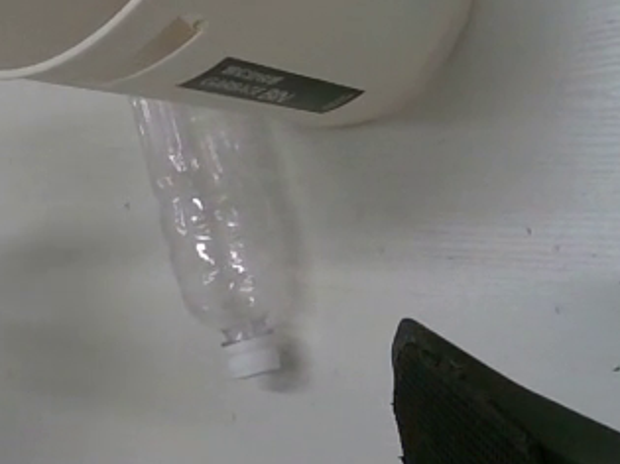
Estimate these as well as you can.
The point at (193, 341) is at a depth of 52.0 centimetres.
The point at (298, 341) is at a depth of 48.2 centimetres.
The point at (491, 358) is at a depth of 42.4 centimetres.
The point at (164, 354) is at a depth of 53.2 centimetres.
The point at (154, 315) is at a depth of 53.7 centimetres.
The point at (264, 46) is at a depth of 30.3 centimetres.
